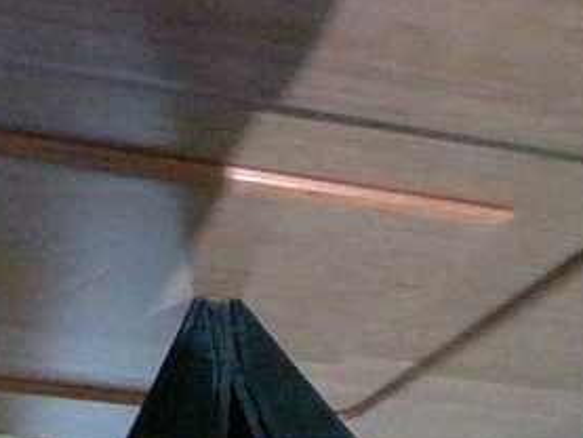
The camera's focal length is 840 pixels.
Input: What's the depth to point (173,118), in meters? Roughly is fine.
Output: 0.09 m
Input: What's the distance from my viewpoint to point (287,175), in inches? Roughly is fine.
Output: 4 in
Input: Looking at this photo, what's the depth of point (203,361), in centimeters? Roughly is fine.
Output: 9 cm
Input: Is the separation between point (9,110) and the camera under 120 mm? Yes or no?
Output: Yes
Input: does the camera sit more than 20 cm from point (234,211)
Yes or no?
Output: No
